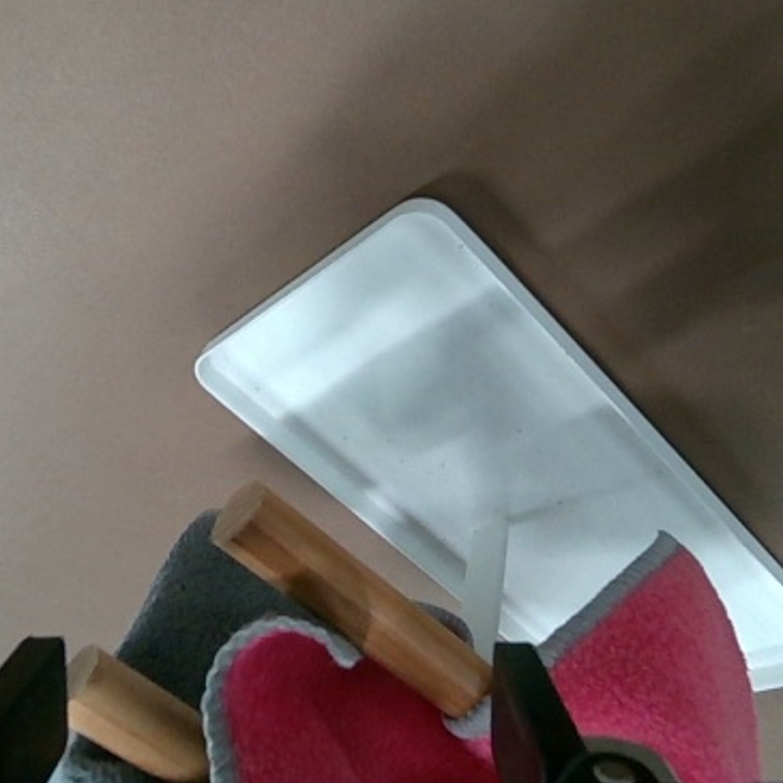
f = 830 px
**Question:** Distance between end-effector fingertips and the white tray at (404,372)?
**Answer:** about 4.4 inches

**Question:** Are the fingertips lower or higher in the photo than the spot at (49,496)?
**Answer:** lower

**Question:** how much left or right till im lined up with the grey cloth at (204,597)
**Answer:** left: 0.9 inches

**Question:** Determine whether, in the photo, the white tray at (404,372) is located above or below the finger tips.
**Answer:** above

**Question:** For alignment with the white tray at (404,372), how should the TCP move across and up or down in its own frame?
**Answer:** right: 1.3 inches; up: 1.9 inches

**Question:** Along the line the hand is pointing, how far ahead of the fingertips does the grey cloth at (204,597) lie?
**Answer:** about 1.7 inches

